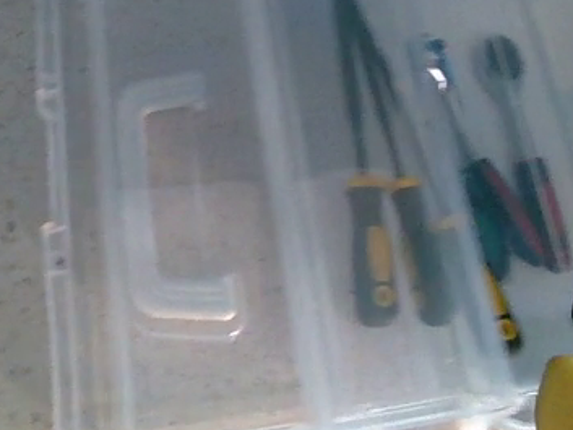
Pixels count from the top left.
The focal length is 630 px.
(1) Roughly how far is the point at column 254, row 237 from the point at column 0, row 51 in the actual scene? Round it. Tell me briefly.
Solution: About 17 cm apart.
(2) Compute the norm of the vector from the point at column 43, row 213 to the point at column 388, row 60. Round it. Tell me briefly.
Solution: I'd say 18 cm.
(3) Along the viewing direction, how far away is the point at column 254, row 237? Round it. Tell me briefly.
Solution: It's about 33 cm away.
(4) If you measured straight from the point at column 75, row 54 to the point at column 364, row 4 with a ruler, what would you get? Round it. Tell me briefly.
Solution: Around 16 cm, point to point.
